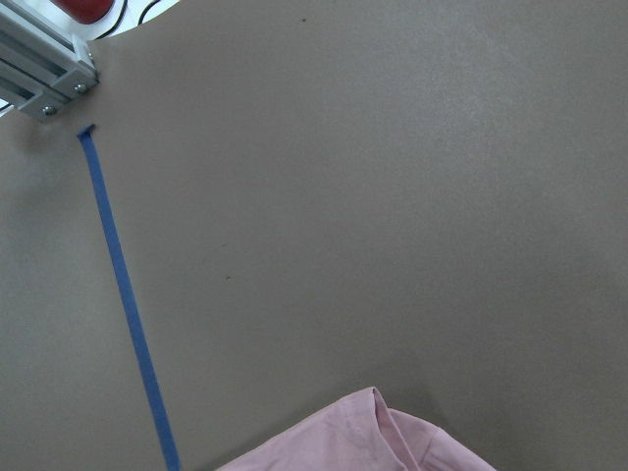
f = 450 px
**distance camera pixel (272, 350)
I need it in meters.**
0.267 m

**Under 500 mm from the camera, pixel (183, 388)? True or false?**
true

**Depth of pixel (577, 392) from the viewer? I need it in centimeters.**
21.2 cm

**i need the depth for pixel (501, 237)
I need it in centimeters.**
23.8 cm

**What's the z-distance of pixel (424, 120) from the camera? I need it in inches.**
10.4 in

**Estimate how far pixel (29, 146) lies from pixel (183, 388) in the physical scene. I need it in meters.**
0.240 m

